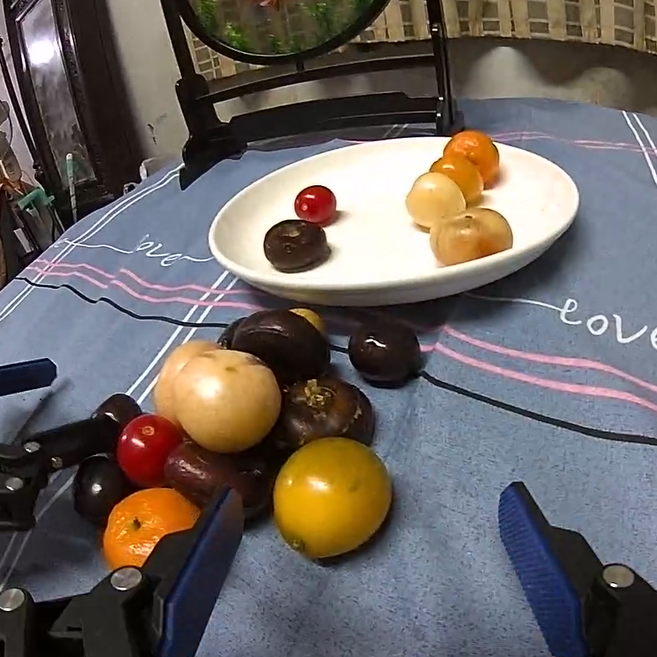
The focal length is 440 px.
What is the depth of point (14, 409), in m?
0.233
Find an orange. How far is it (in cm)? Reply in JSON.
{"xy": [149, 514], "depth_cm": 12.9}
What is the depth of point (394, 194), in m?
0.331
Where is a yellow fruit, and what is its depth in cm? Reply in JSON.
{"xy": [334, 485], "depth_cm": 12.8}
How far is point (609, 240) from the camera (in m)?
0.242
